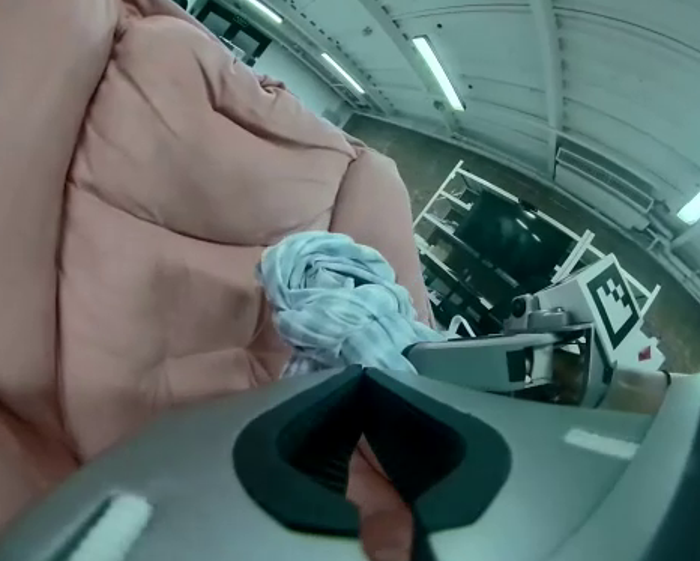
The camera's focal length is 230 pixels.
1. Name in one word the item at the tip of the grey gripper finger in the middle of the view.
Cloth
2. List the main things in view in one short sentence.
A pink padded seat, a bunched light blue cloth, grey gripper parts, a black-and-white marker, shelving and ceiling lights are in view.
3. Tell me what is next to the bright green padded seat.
The padded seat is pink, not green.
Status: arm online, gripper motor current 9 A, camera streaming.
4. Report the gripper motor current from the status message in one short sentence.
The gripper motor current is 9 A.
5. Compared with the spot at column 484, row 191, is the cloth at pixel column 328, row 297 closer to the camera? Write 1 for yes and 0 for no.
1
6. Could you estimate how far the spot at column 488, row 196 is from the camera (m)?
2.6 m
